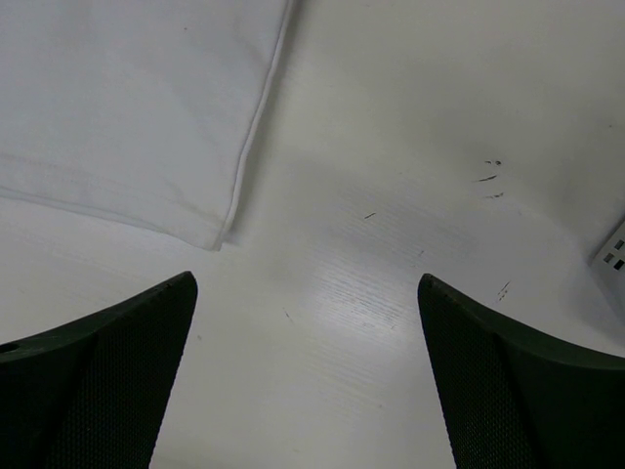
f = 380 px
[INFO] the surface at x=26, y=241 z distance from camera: 26 cm
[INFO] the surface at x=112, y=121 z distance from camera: 23 cm
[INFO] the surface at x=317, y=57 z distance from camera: 22 cm
